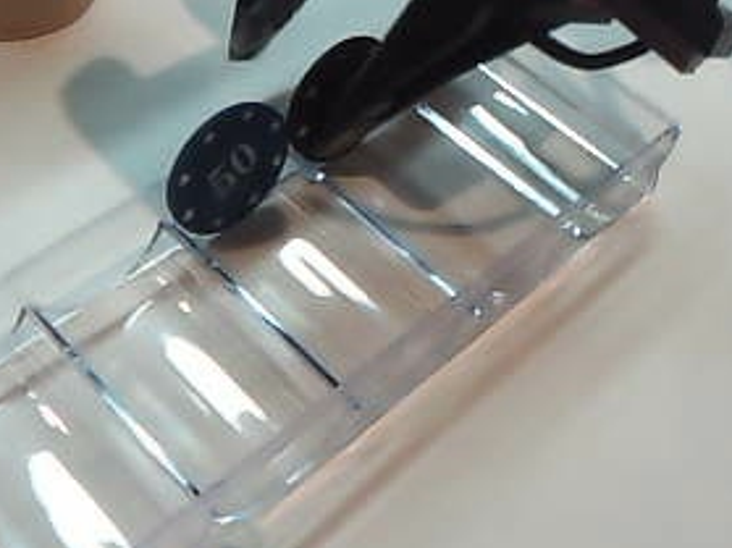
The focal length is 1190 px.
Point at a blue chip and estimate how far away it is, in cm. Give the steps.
Pixel: (226, 169)
Opposite edges: (175, 220), (279, 116)
Span in pixels = √((279 - 175)² + (220 - 116)²) = 147 px
Real span ≈ 3.7 cm
Depth = focal length × real span / span in pixels = 1190 × 3.7 / 147 = 30.0 cm
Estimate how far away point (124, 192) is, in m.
0.321
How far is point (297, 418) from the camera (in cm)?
27.5
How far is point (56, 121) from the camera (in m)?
0.336
